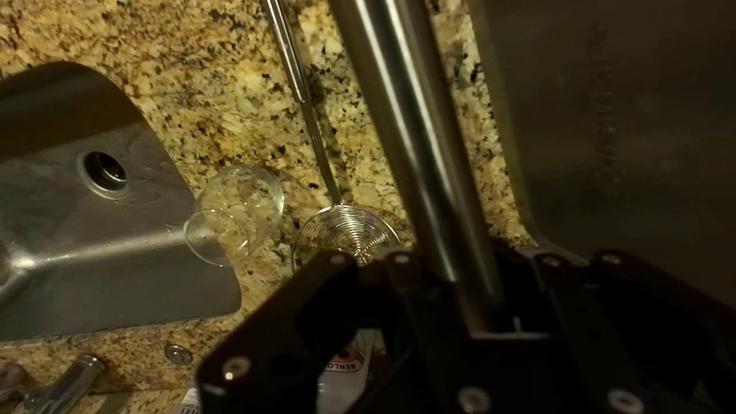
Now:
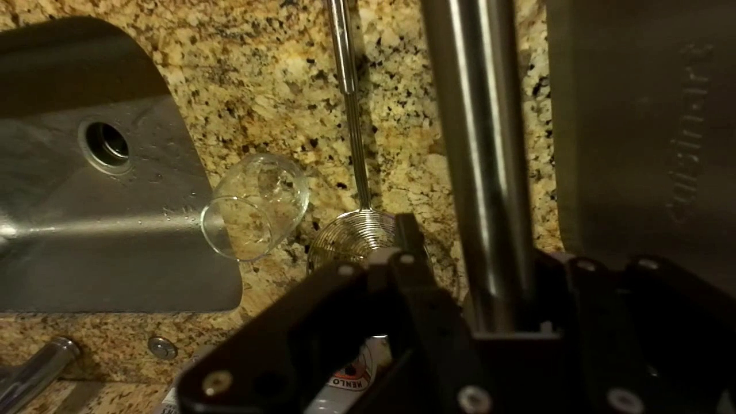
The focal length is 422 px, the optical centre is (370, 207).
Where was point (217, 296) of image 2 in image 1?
[220, 301]
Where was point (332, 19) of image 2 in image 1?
[276, 36]
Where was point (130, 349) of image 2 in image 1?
[149, 359]
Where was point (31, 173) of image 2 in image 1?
[39, 207]
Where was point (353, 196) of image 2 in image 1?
[325, 194]
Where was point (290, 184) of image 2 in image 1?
[266, 190]
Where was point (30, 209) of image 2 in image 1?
[44, 240]
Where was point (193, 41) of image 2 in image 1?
[158, 71]
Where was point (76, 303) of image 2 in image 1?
[96, 323]
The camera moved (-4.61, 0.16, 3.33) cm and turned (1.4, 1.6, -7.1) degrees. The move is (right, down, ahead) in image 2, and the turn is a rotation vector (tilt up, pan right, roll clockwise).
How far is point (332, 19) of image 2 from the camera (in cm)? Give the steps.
Same point in image 1: (276, 36)
Lens distortion: small
Corrected for the turn = (276, 36) rotated by (-1.4, -1.6, 7.1) degrees = (286, 36)
Parallax in x = 286 - 332 = -46 px
Pixels from centre = 286 - 370 = -84 px
Depth = (focal length × move right - pixels from centre × move ahead) / parallax = (422 × (-4.61) - (-84) × 3.33) / (-46) = (-1945.42 - (-279.72)) / (-46) = -1665.7 / (-46) = 36.2 cm
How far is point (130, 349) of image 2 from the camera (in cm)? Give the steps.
Same point in image 1: (149, 359)
Lens distortion: small
Corrected for the turn = (149, 359) rotated by (-1.4, -1.6, 7.1) degrees = (114, 343)
Parallax in x = 114 - 130 = -16 px
Pixels from centre = 114 - 370 = -256 px
Depth = (focal length × move right - pixels from centre × move ahead) / parallax = (422 × (-4.61) - (-256) × 3.33) / (-16) = (-1945.42 - (-852.48)) / (-16) = -1092.94 / (-16) = 68.3 cm
